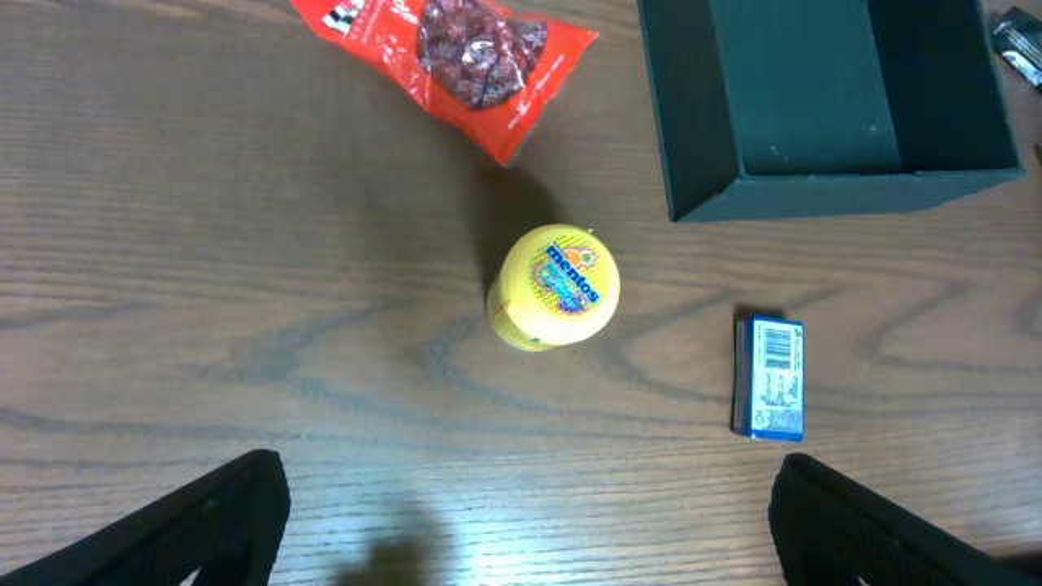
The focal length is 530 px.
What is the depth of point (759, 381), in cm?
32.7
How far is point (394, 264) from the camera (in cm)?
32.1
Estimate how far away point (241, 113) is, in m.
0.319
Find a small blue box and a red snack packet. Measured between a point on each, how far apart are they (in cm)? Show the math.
Small blue box: pixel (769, 336), depth: about 33.3 cm
Red snack packet: pixel (479, 62), depth: about 32.0 cm
Gap across the image: about 24.7 cm
Depth gap = 33.3 - 32.0 = 1.3 cm
Distance = sqrt(gap across the image^2 + depth gap^2) = sqrt(24.7^2 + 1.3^2) = 24.7 cm
